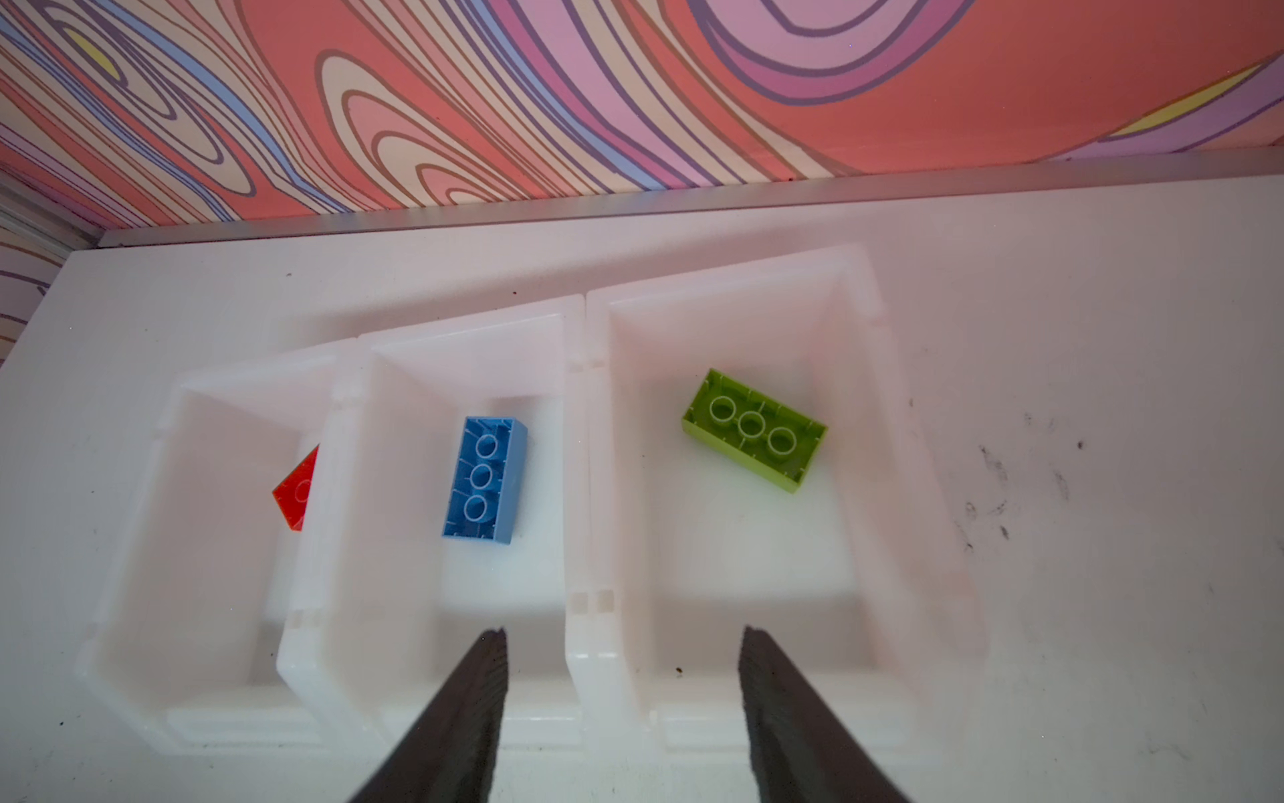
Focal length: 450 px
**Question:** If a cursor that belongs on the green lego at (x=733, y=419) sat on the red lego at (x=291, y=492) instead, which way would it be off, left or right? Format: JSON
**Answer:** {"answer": "left"}

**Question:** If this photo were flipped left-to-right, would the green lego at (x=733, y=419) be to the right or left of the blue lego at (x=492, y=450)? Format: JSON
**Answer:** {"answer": "left"}

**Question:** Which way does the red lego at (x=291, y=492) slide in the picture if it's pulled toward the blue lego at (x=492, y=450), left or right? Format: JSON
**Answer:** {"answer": "right"}

